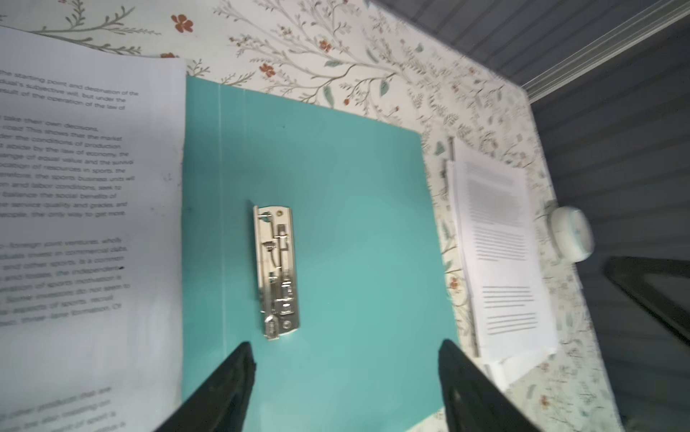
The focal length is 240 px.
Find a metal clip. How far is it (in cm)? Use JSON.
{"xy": [274, 237], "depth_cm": 20.7}
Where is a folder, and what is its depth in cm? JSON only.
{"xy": [348, 374], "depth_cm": 21.7}
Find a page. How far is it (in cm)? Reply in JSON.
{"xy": [511, 306], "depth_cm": 37.0}
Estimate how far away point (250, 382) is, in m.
0.091
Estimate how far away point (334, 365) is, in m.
0.212
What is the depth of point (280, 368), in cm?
19.0
